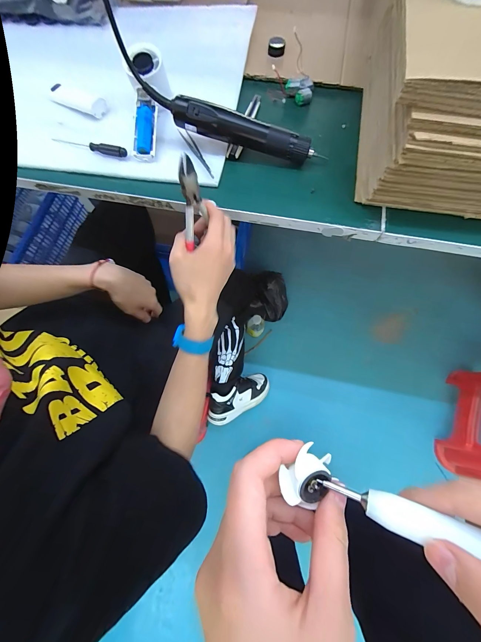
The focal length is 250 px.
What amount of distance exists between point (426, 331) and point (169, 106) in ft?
3.54

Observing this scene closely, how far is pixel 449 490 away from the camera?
113mm

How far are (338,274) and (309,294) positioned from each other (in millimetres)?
147

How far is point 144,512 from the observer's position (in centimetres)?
23.5

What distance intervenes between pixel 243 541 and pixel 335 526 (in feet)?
0.18

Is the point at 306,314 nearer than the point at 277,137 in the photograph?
No

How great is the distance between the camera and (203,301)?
1.049 ft

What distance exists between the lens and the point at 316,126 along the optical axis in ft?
1.35

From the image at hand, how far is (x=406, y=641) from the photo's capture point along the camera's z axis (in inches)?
10.54

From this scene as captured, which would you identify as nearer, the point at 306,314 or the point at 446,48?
the point at 446,48

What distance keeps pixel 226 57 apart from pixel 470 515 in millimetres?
661

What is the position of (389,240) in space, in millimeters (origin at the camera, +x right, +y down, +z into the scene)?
(211, -113, 357)

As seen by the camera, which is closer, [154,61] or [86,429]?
[86,429]

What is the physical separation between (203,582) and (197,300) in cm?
25.5

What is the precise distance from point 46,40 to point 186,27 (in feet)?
0.86

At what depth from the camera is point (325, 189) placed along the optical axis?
1.230 ft

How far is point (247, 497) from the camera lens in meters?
0.12

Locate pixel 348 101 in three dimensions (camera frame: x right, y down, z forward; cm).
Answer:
(18.1, -36.9, 42.4)

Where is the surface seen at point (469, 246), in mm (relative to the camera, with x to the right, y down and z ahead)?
(307, -100, 338)

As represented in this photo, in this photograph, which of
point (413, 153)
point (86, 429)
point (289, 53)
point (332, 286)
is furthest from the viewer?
point (332, 286)

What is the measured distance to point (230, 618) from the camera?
0.303 ft

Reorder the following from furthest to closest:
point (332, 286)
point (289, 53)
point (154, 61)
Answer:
point (332, 286) → point (289, 53) → point (154, 61)

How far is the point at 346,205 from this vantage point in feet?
1.20
